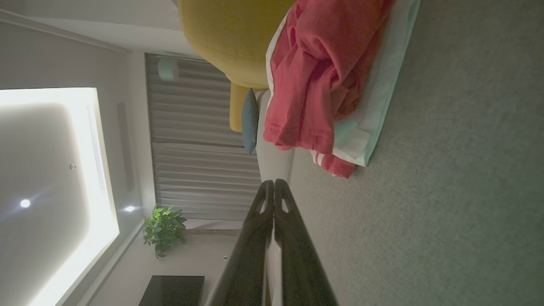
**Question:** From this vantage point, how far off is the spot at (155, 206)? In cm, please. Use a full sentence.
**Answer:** The camera is separated from the spot at (155, 206) by 419.8 centimetres.

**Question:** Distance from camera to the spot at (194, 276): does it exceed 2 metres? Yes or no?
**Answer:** Yes.

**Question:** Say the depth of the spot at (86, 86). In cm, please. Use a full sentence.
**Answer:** The distance from the camera to the spot at (86, 86) is 254.5 centimetres.

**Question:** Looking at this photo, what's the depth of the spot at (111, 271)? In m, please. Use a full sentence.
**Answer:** Along the camera's viewing axis, the spot at (111, 271) is 3.010 metres out.

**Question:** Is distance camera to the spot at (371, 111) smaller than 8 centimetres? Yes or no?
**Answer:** No.

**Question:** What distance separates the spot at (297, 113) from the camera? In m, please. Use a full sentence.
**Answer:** The camera sees the spot at (297, 113) at a depth of 0.172 metres.

